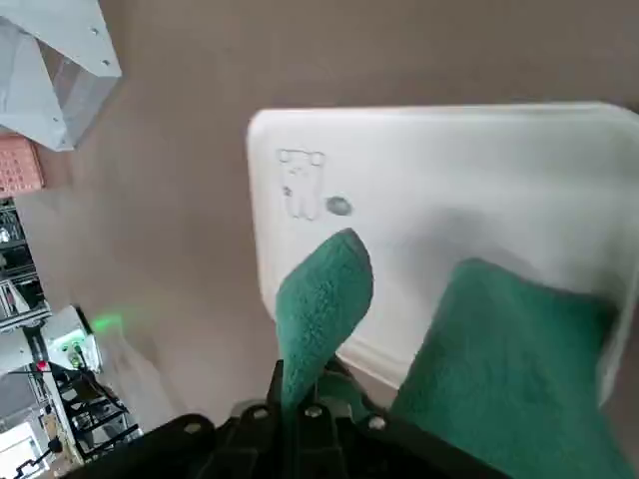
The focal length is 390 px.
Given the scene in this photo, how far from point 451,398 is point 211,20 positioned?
39.2cm

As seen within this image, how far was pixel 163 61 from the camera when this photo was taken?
1.514ft

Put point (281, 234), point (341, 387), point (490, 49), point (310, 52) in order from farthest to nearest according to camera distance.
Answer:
point (281, 234) > point (310, 52) > point (490, 49) > point (341, 387)

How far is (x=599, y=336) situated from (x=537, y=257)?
0.051 m

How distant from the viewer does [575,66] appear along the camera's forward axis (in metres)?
0.189

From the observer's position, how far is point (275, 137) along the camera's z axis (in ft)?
1.164

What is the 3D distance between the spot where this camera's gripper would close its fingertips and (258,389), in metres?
0.391

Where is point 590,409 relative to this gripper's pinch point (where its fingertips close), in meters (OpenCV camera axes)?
(0.127, 0.020, 0.013)

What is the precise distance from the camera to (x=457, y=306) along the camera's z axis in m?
0.211

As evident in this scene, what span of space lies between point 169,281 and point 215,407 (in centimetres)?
22.3

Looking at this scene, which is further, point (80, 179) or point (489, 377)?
point (80, 179)

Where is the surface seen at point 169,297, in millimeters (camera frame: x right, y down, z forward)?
(-255, 95, 649)

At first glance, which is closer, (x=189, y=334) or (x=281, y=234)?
(x=281, y=234)

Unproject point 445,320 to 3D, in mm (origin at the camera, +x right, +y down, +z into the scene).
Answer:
(65, 42, 202)

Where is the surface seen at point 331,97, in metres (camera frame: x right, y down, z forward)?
(0.009, -0.112, 0.299)

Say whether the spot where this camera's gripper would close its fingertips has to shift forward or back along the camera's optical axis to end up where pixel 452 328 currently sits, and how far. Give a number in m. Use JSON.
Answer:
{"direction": "forward", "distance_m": 0.038}

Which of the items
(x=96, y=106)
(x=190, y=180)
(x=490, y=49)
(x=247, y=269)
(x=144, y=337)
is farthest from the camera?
(x=144, y=337)

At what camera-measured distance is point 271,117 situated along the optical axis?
13.62 inches

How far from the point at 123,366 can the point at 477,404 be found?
1.074 metres

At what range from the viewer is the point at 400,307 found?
306 mm

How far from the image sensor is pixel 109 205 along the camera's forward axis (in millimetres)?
745

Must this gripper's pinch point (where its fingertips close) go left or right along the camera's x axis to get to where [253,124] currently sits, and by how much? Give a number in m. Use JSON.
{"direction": "left", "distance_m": 0.054}

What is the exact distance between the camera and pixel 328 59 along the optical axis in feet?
0.956

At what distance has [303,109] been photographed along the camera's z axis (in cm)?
32.2

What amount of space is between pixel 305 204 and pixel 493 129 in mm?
176

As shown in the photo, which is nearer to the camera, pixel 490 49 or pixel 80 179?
pixel 490 49

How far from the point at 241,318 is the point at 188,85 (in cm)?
28.7
